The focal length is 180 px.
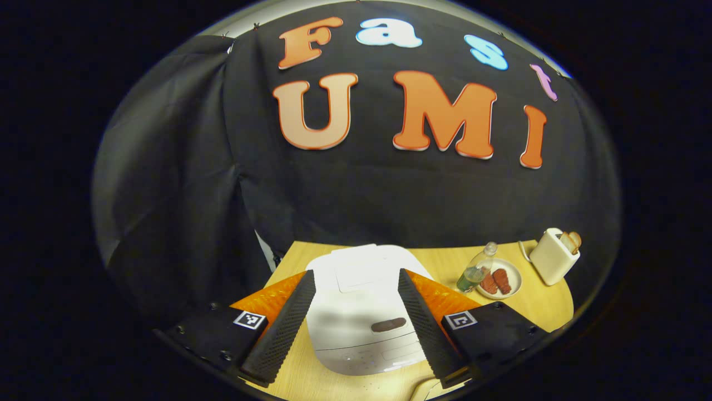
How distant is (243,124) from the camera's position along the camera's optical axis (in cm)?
55.7

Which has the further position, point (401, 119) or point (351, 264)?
point (401, 119)

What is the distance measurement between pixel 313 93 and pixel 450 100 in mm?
425

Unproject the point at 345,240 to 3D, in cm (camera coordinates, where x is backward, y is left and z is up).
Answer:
(-71.3, 4.0, -17.3)

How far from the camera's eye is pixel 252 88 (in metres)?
0.48

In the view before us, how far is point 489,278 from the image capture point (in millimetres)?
372

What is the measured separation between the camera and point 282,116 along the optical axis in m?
0.52

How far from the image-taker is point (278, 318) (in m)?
0.07

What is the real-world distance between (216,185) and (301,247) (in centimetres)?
47.3

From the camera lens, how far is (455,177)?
0.50 metres

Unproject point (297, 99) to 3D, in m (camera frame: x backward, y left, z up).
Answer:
(-0.475, 0.192, 0.387)

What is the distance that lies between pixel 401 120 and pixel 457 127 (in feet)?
0.57

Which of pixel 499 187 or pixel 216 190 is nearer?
pixel 499 187

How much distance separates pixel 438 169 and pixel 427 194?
10.0 centimetres

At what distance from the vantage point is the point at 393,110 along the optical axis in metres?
0.44

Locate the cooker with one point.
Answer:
[361, 312]

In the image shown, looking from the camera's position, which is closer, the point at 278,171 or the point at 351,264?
the point at 351,264

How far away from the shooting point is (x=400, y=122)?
45.8 centimetres
